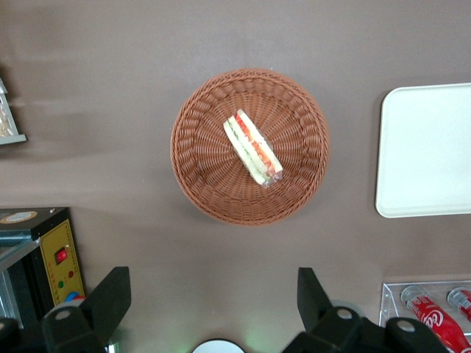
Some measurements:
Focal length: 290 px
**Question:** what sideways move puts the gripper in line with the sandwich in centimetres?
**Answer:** Right by 4 centimetres.

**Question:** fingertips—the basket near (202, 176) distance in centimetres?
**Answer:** 43 centimetres.

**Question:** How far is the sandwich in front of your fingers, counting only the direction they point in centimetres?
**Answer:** 33 centimetres.

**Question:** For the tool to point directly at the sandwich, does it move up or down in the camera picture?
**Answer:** Up.

